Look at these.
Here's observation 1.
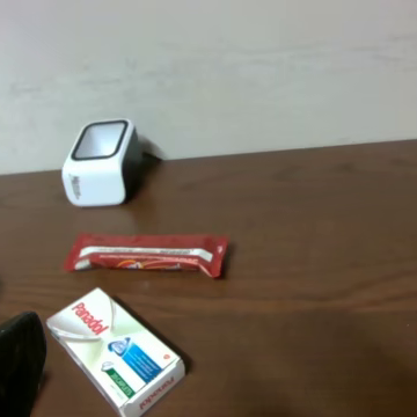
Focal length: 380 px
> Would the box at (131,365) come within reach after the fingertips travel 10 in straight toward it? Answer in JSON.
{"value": true}
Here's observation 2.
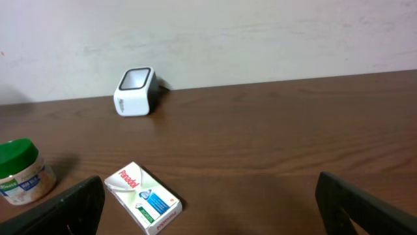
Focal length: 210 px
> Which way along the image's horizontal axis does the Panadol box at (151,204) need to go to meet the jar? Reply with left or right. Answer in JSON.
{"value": "left"}
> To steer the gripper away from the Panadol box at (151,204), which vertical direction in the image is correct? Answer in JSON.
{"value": "up"}
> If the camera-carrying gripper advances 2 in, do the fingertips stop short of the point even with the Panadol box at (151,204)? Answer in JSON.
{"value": true}
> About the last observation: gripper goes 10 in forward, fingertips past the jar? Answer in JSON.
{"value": true}
